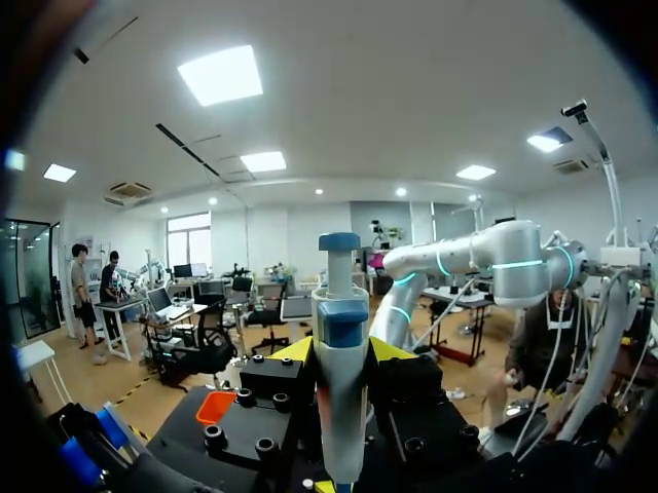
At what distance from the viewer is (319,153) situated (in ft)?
9.44

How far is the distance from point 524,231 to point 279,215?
4.90 metres

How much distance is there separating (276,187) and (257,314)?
2.46m

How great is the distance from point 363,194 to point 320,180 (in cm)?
140.0

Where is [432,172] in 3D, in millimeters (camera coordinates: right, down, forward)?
(1733, -1602, 3620)

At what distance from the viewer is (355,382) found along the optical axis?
105 millimetres

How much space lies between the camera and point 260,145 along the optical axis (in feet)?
7.84

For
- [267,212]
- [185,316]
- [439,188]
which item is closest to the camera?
[185,316]

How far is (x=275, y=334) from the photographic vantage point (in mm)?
3140

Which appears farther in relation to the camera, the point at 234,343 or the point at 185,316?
the point at 234,343

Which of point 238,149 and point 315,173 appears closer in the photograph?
point 238,149

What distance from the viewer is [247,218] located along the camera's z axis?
4.69 metres

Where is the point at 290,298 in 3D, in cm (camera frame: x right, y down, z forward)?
(-56.2, 46.9, 242.0)

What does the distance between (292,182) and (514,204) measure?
234.21 inches

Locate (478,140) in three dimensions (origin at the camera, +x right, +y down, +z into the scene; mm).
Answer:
(1859, -1574, 2181)

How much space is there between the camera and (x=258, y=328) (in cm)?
342.9

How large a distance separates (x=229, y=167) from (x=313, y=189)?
1.83 m

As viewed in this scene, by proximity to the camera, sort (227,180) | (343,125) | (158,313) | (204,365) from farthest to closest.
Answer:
(227,180) → (343,125) → (158,313) → (204,365)

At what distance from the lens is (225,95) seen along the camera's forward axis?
1.23 metres

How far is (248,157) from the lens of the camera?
2.59 metres

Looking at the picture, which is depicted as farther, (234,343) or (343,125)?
(234,343)

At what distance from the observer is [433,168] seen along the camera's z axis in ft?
11.30

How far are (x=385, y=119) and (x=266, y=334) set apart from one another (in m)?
3.38
